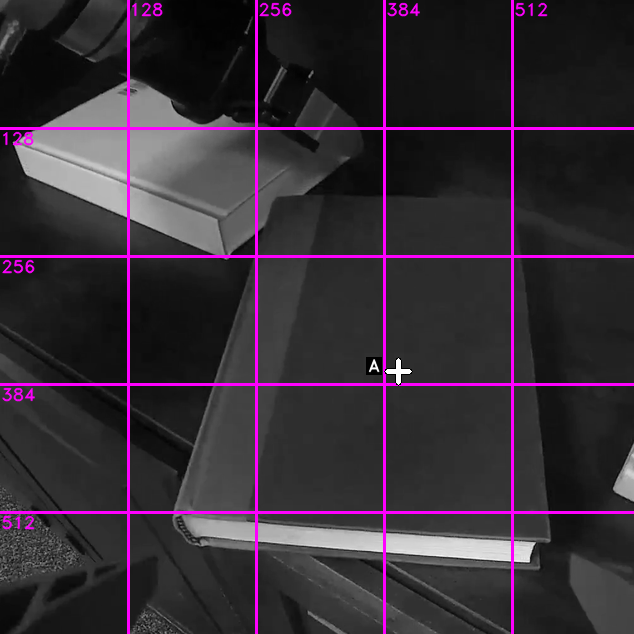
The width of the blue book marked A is 16.0 cm.
